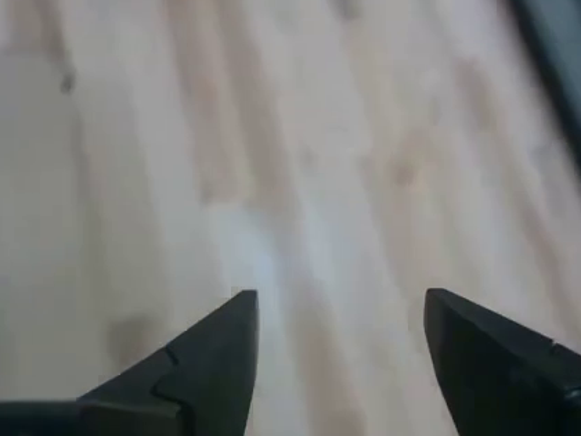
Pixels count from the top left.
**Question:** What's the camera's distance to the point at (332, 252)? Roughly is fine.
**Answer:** 387 millimetres

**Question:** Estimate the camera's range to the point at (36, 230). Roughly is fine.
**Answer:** 319 millimetres

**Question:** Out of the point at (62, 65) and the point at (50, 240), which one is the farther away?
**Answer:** the point at (62, 65)

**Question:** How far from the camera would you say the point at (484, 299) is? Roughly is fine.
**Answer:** 403 millimetres

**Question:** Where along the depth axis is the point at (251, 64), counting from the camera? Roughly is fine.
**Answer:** 425 millimetres

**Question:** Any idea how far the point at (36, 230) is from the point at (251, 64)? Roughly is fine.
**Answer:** 234 millimetres

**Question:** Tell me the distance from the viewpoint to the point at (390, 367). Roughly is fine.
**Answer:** 368 millimetres

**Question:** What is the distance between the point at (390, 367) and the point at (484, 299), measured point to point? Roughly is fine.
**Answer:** 111 millimetres

